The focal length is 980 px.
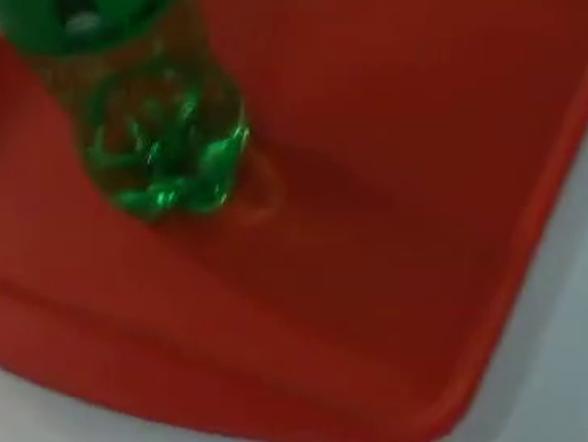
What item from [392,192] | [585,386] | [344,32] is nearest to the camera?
[585,386]

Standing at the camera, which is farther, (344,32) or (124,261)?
(344,32)

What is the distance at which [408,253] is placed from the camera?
1.127 ft

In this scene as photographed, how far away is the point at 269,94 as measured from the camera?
0.396 m

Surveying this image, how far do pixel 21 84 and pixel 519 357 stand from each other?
0.240 m

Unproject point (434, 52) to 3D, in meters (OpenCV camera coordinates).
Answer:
(0.056, -0.067, 0.391)

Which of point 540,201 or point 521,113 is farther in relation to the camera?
point 521,113

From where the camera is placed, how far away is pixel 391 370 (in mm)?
320

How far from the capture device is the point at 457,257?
0.339 metres

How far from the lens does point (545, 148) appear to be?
356 mm

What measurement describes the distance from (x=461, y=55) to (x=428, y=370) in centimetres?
13.6

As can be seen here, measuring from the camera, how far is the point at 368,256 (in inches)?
13.62

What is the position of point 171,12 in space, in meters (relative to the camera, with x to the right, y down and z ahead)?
(-0.036, -0.062, 0.295)

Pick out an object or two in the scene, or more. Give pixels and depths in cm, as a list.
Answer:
- capped bottle (155, 148): 33.9 cm

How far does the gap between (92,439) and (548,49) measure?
0.224 metres

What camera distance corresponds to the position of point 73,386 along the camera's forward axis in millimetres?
326

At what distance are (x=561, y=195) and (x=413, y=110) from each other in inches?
2.66

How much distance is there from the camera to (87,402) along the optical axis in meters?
0.324
